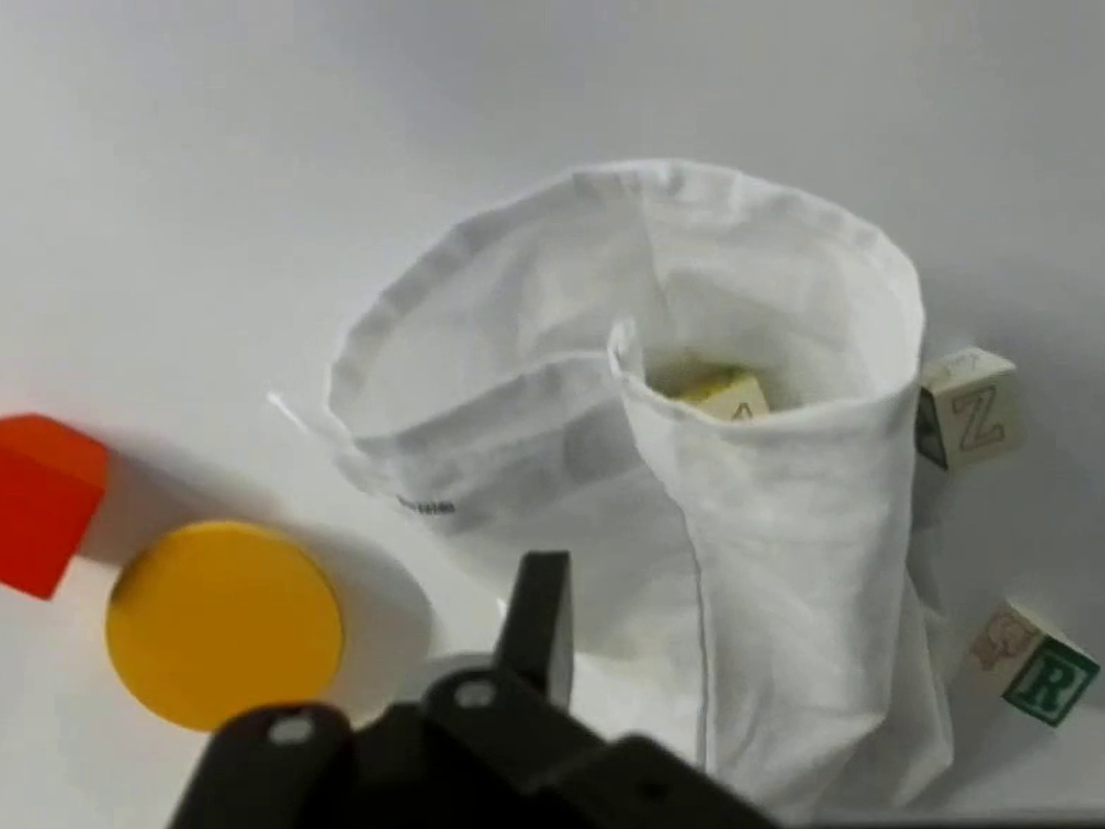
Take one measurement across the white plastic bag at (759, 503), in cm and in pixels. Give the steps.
Actual span: about 22.5 cm
Endpoints: (479, 214), (944, 694)
Span in pixels = sqrt((944 - 479)^2 + (694 - 214)^2) = 668 px
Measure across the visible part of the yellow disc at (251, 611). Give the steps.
Actual span: about 7.1 cm
Endpoints: (109, 654), (333, 588)
Span in pixels = sqrt((333 - 109)^2 + (654 - 588)^2) = 234 px
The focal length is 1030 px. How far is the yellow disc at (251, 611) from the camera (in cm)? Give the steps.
Distance = focal length * actual span / span in pixels = 1030 * 7.1 / 234 = 31.3 cm
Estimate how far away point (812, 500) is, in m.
0.264
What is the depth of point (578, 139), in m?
0.320
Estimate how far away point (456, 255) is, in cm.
30.4
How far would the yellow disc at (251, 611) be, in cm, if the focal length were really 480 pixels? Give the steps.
Distance = focal length * actual span / span in pixels = 480 * 7.1 / 234 = 14.6 cm
